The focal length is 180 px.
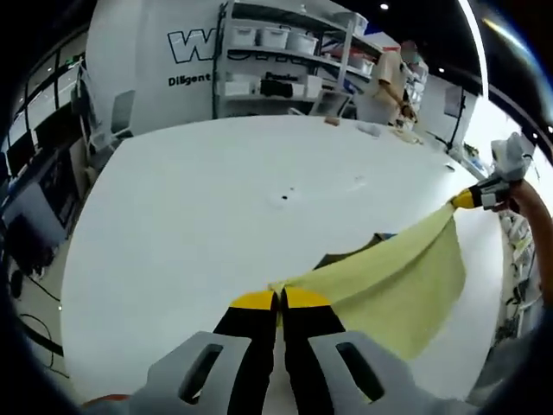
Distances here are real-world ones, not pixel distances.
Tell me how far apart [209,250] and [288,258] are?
4.44 inches

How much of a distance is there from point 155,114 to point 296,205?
2341 mm

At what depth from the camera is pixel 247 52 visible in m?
1.697

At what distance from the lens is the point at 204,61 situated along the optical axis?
154.6 cm

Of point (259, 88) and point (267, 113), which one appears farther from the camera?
point (267, 113)

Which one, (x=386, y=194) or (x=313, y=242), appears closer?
(x=313, y=242)

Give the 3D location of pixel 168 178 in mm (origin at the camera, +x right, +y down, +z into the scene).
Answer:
(-254, -65, 359)

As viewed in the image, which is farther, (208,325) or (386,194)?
(386,194)

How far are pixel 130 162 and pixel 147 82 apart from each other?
6.469 feet

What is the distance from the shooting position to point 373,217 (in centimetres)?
33.8

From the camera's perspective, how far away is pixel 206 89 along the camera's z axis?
1806 millimetres

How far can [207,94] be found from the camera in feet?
6.107

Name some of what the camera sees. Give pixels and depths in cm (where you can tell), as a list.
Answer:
- white table (200, 207): 30.3 cm
- yellow garment (394, 281)
- person (394, 82): 100.5 cm

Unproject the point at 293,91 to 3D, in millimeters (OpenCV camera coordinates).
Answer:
(152, -1368, 1857)

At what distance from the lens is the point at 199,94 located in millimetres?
1808

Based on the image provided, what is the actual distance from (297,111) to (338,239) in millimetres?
1757

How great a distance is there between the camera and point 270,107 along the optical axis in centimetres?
224.9

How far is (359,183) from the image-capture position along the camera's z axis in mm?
430
